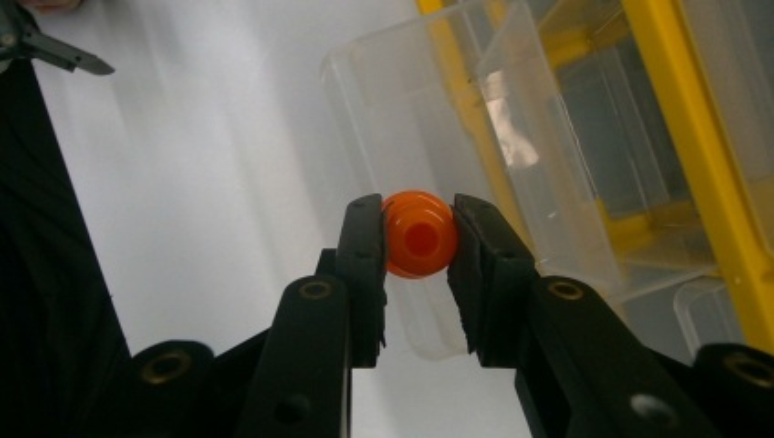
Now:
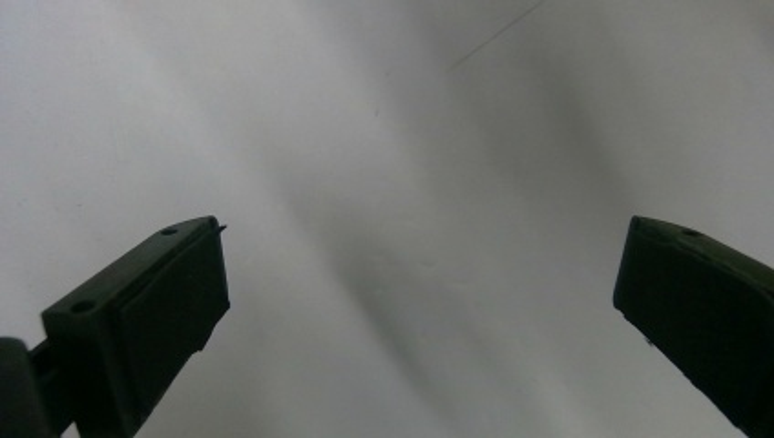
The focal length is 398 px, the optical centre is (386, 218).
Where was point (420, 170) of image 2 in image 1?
[373, 382]
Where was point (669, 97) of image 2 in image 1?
[481, 381]
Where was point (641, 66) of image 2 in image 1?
[473, 365]
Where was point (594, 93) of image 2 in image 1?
[451, 371]
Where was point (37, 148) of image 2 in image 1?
[220, 328]
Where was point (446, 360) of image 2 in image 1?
out of view
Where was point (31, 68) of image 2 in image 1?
[232, 298]
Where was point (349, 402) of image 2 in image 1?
out of view
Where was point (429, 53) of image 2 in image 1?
[390, 337]
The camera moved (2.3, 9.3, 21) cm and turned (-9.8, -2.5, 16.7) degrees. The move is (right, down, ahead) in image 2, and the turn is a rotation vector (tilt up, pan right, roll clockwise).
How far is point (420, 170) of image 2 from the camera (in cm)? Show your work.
In image 1: (373, 382)
Lens distortion: small
Without the rotation = (373, 382) rotated by (9.8, 2.5, -16.7) degrees = (426, 303)
Parallax in y = 303 - 170 = 133 px
Pixels from centre = 303 - 218 = 85 px
Depth = (focal length * move down - pixels from centre * move ahead) / parallax = (398 * 9.3 - 85 * 21) / 133 = (3701.4 - 1785) / 133 = 1916.4 / 133 = 14.4 cm
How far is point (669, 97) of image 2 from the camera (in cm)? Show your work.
In image 1: (481, 381)
Lens distortion: small
Without the rotation = (481, 381) rotated by (9.8, 2.5, -16.7) degrees = (526, 274)
Parallax in y = 274 - 97 = 177 px
Pixels from centre = 274 - 218 = 56 px
Depth = (focal length * move down - pixels from centre * move ahead) / parallax = (398 * 9.3 - 56 * 21) / 177 = (3701.4 - 1176) / 177 = 2525.4 / 177 = 14.3 cm
